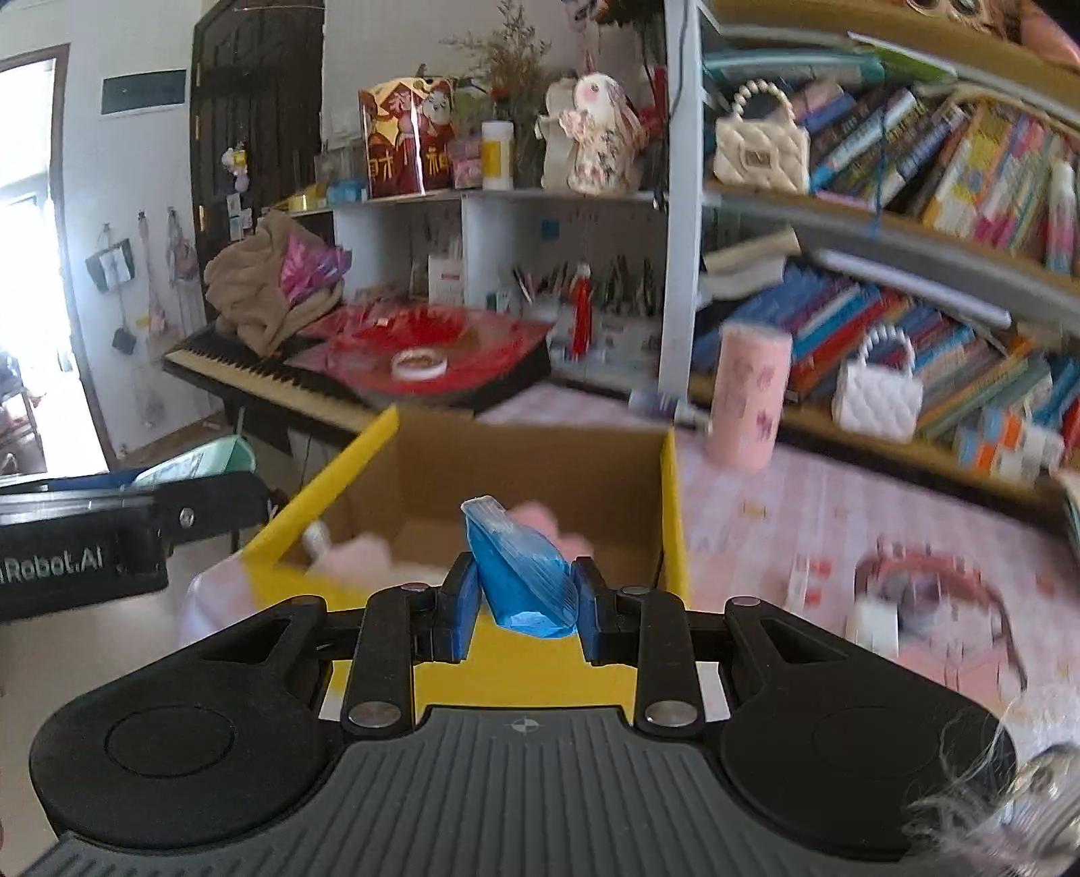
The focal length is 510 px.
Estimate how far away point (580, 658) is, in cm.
22.0
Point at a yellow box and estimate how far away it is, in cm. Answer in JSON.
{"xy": [403, 482], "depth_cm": 45.5}
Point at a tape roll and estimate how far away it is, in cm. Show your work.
Position in the image: (418, 363)
Edge pixels: (391, 364), (447, 364)
Size in the image = 447 − 391 = 56 px
True size ≈ 8.1 cm
Distance from the camera = focal length × true size ÷ size in the image = 510 × 8.1 ÷ 56 = 73.8 cm
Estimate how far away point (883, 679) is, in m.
0.054
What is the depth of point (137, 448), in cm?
200.2
